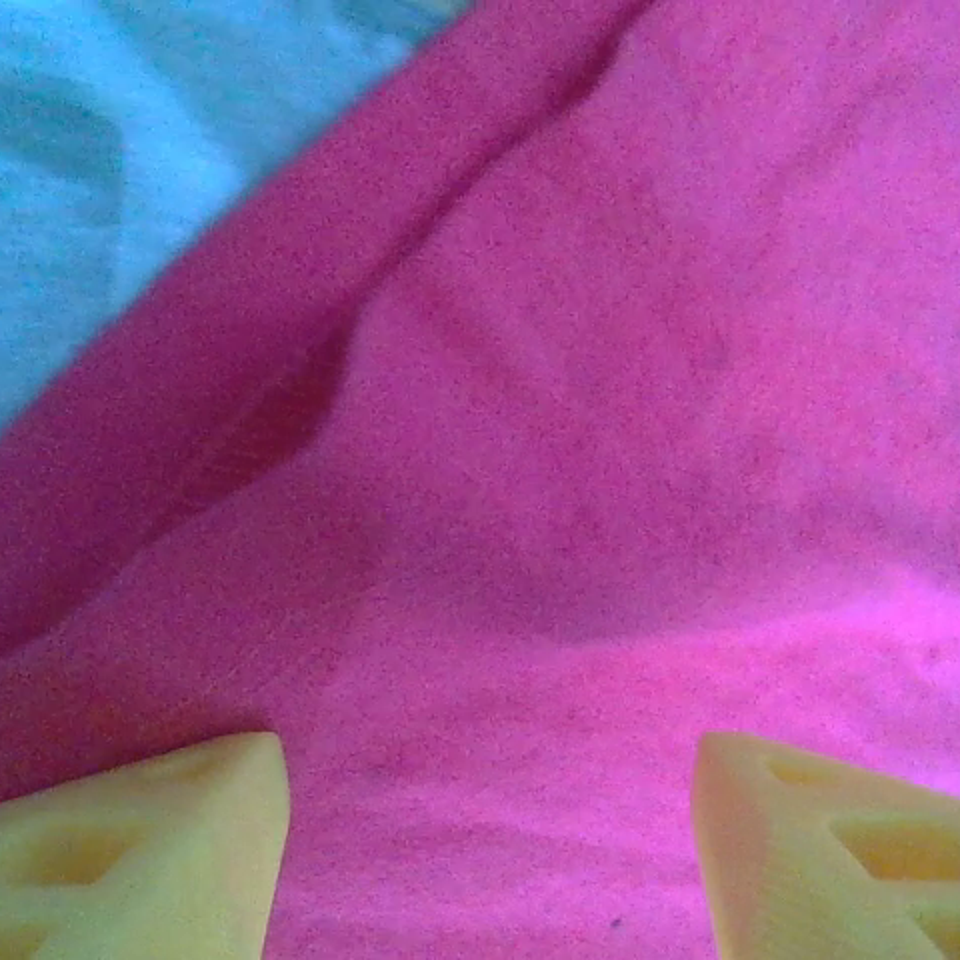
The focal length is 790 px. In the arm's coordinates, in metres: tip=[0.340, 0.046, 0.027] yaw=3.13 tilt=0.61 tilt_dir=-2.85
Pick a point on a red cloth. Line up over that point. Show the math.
Red cloth: at (633, 401)
Spot straight below the gripper: (431, 724)
Offset right in the picture ≈ 0.035 m
Offset up in the picture ≈ 0.039 m
Picture right, in the arm's axes = (cos(yaw), sin(yaw)) = (cos(3.13), sin(3.13)) = (-1.000, 0.012)
Picture up, in the arm's axes = (-sin(yaw), cos(yaw)) = (-0.012, -1.000)
Move = offset right · picture right + offset up · picture up = 0.035 · (-1.000, 0.012) + 0.039 · (-0.012, -1.000) = (-0.035, -0.039) m
New position = tip + move = (0.340, 0.046) + (-0.035, -0.039) = (0.305, 0.007) m
Length of the move = √((-0.035)² + (-0.039)²) = 0.052 m
Lined up before moving (within 0.02 m)? 0.052 ≥ 0.02, so no
